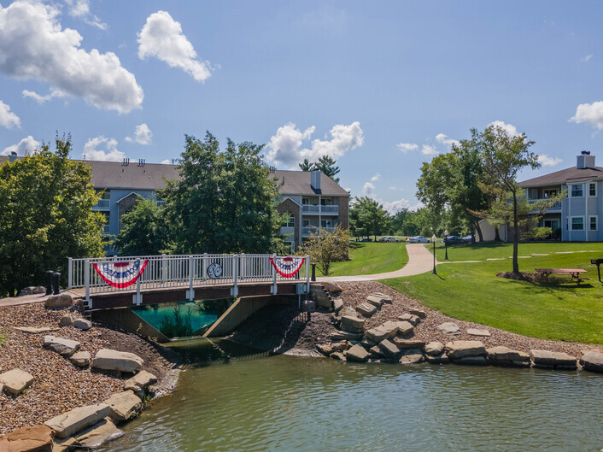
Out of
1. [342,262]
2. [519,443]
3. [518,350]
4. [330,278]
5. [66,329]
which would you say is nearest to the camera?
[519,443]

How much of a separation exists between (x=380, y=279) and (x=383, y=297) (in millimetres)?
3086

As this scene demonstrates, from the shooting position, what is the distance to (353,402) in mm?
12000

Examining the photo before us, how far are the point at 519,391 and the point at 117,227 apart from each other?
38657 millimetres

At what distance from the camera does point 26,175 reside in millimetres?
19266

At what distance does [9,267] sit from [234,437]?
45.0ft

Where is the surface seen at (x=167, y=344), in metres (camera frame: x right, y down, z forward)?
(-6.04, 5.36, 19.59)

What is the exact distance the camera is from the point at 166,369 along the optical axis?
48.5ft

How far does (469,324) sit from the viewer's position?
18.4 m

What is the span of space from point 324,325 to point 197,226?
10904 mm

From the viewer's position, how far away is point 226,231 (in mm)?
25161

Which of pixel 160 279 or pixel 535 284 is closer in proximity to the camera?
pixel 160 279

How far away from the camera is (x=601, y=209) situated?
43155mm

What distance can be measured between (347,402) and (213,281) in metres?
8.13

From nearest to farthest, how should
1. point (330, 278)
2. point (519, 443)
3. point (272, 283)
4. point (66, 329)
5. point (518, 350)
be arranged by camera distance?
point (519, 443)
point (66, 329)
point (518, 350)
point (272, 283)
point (330, 278)

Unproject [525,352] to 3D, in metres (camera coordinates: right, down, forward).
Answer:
(8.11, 4.58, 15.93)

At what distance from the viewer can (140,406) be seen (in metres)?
11.2

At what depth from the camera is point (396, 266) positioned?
1287 inches

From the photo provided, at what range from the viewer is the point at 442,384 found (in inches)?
527

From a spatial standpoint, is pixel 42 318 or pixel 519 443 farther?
pixel 42 318

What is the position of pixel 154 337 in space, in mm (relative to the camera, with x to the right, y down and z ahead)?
(-6407, 4829, 18846)

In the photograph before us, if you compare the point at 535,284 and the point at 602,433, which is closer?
the point at 602,433

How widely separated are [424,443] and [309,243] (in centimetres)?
2096
